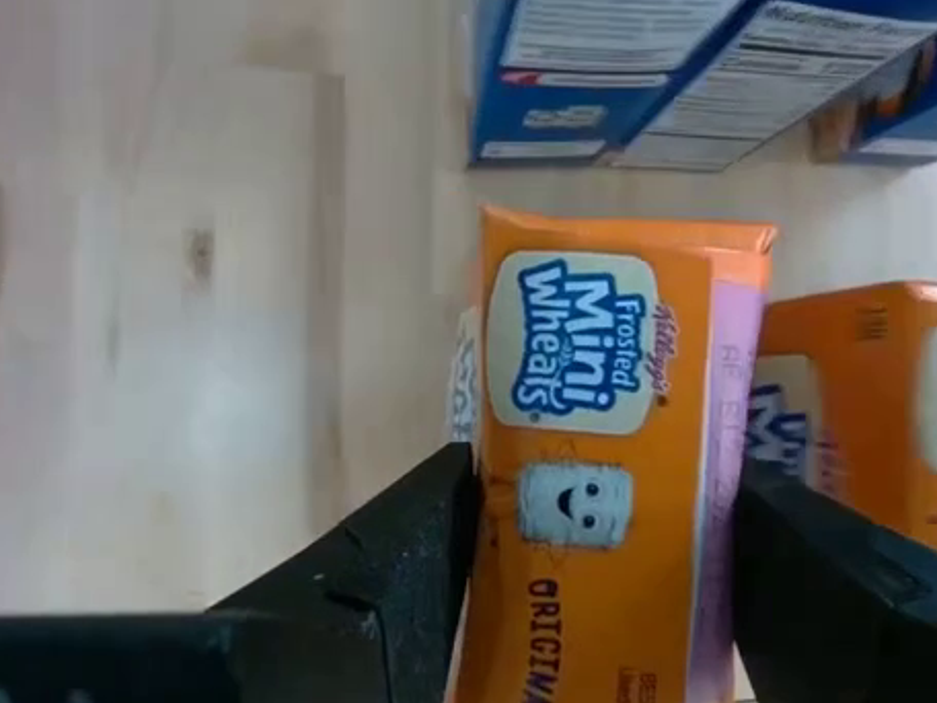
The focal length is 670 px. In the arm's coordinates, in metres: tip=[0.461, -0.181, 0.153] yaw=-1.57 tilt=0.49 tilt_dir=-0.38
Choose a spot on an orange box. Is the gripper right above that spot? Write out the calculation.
Orange box: at (592, 510)
Where the gripper would land: (604, 475)
Error right in the image ≈ -0.009 m
Error up in the image ≈ -0.003 m
Image right, in the arm's axes = (cos(yaw), sin(yaw)) = (cos(-1.57), sin(-1.57)) = (0.001, -1.000)
Image up, in the arm's axes = (-sin(yaw), cos(yaw)) = (1.000, 0.001)
Move = error right × image right + error up × image up = -0.009 × (0.001, -1.000) + (-0.003) × (1.000, 0.001) = (-0.003, 0.009) m
Goal = tip + move = (0.461, -0.181) + (-0.003, 0.009) = (0.458, -0.172) m
Length of the move = √((-0.003)² + 0.009²) = 0.009 m
Lined up (within 0.02 m)? 0.009 < 0.02, so yes
